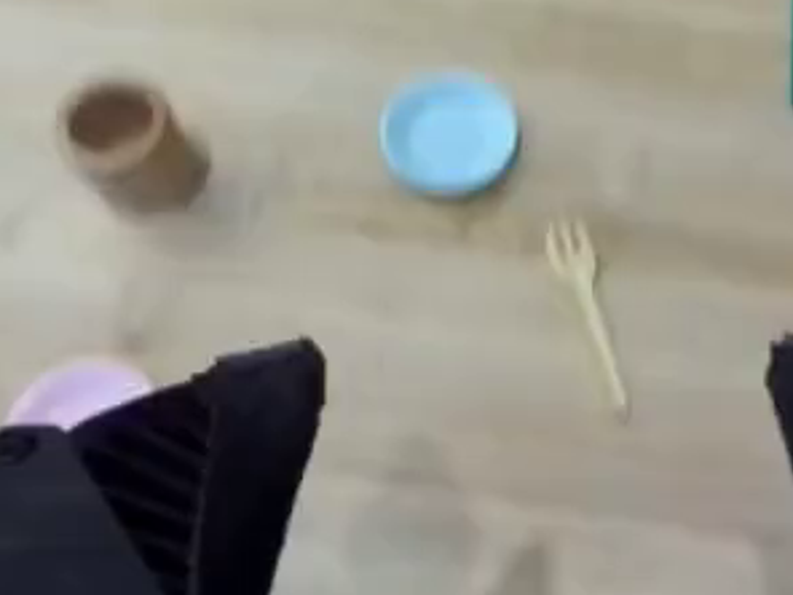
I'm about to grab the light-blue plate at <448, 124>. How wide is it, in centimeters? 7.9 cm
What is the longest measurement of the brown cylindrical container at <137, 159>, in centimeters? 7.7 cm
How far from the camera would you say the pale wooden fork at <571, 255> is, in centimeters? 54.2 cm
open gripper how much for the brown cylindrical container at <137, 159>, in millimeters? 54 mm
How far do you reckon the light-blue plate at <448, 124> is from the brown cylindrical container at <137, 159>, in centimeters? 17.1 cm
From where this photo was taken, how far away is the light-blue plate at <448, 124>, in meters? 0.575 m
